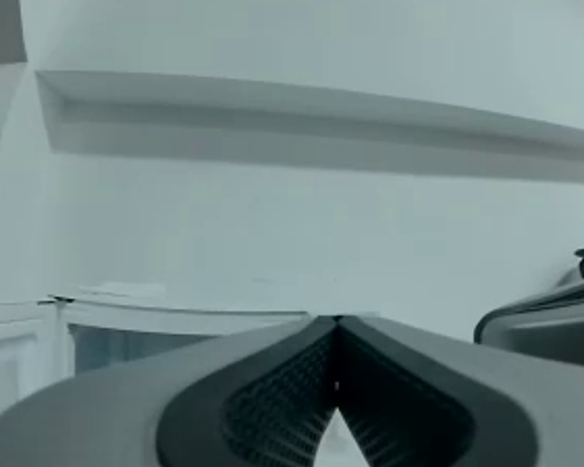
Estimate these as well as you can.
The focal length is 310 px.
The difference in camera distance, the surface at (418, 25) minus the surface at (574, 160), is -8.0 inches.
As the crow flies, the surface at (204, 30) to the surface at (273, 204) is 18.5 inches.
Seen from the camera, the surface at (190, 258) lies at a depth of 30.1 inches.
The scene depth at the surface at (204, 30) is 25.7 inches.
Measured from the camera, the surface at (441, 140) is 34.3 inches away.
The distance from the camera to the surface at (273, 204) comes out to 31.4 inches.
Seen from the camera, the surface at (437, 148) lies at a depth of 34.1 inches.
